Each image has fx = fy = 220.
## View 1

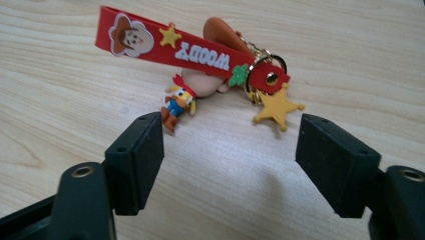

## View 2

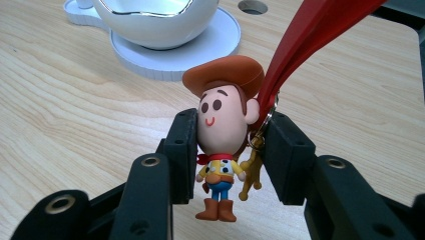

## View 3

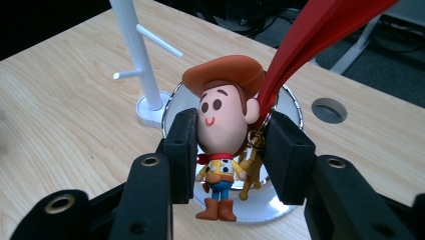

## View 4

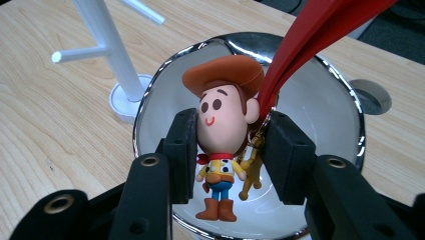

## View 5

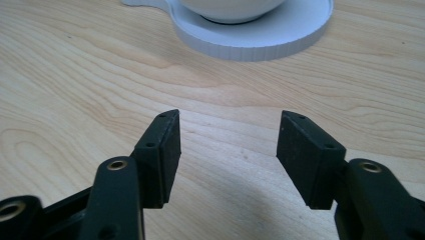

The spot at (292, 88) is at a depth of 6.9 inches.
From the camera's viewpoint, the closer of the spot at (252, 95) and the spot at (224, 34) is the spot at (252, 95).
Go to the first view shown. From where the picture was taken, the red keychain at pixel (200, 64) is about 4.6 inches away.
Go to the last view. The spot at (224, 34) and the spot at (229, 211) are 6.0 inches apart.
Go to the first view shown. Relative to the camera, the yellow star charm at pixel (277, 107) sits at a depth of 5.1 inches.
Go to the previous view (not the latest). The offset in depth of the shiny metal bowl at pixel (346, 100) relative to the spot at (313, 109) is -1.3 inches.
